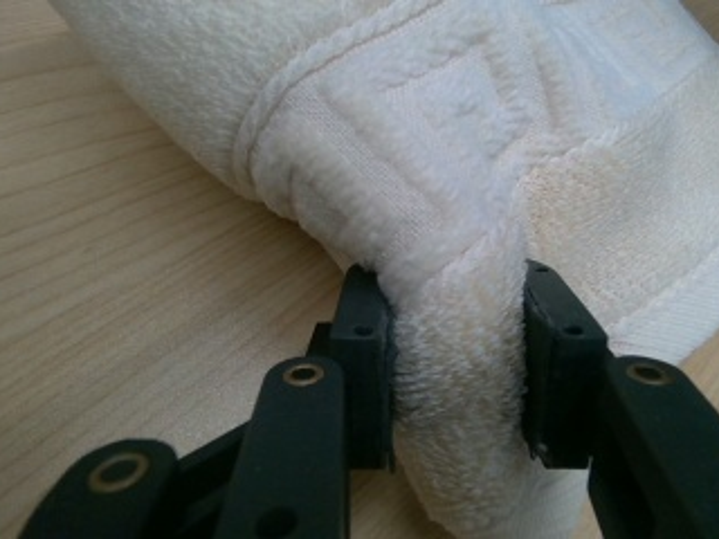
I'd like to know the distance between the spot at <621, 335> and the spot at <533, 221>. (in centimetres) about 3.7 cm
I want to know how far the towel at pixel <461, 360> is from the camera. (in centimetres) about 8.2 cm
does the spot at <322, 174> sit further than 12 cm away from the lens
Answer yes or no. no
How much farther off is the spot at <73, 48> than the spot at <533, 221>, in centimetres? about 5.5 cm
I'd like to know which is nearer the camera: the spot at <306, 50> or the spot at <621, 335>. the spot at <306, 50>
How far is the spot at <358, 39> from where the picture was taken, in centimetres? about 8.5 cm
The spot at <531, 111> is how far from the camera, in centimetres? about 9.5 cm
